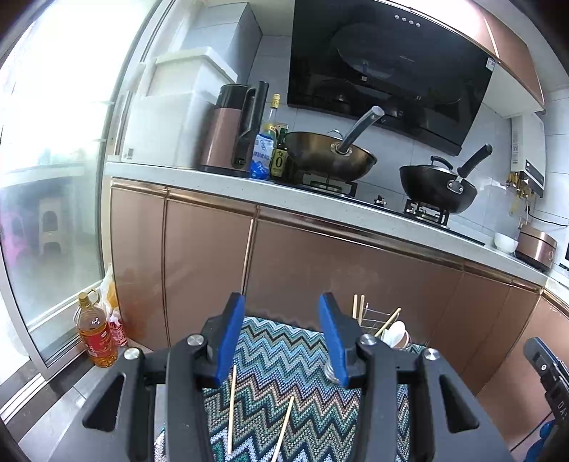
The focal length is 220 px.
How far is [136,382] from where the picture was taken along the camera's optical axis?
48mm

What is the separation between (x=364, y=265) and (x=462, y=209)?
0.49 metres

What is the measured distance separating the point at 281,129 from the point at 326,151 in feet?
1.36

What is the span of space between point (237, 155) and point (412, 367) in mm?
554

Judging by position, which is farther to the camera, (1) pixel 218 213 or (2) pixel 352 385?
(1) pixel 218 213

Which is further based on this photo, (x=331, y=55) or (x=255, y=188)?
(x=331, y=55)

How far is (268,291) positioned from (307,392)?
26.8cm

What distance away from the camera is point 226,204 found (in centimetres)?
50.8

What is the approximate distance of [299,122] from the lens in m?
0.98

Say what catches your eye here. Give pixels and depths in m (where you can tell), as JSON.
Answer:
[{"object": "holder", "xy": [388, 329]}, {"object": "oil bottle", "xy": [94, 336]}, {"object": "zigzag-patterned cloth", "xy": [285, 357], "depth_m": 0.426}]

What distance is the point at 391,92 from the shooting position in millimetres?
730

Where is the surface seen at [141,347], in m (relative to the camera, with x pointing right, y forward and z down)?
(-0.623, 0.709, 0.499)

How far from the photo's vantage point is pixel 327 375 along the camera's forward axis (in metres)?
0.38

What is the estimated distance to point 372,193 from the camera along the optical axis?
1.00 m

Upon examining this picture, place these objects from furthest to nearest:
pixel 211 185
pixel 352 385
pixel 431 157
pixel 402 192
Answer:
pixel 402 192 → pixel 431 157 → pixel 211 185 → pixel 352 385

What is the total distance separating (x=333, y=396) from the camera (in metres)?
0.33

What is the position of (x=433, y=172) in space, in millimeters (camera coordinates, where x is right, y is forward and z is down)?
(467, 561, -188)

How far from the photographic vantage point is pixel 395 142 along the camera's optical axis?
922 mm
